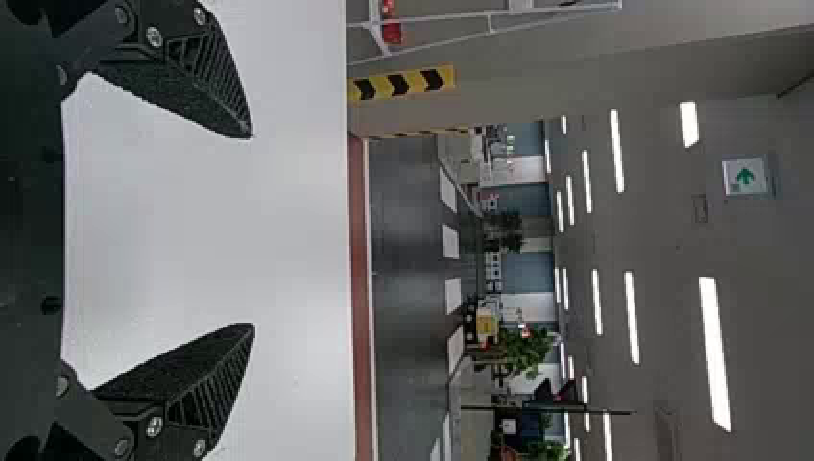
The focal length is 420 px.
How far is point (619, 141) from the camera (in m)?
5.975
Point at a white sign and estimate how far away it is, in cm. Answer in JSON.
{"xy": [743, 169], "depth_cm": 261.8}
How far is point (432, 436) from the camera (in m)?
4.947
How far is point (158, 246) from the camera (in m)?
0.288
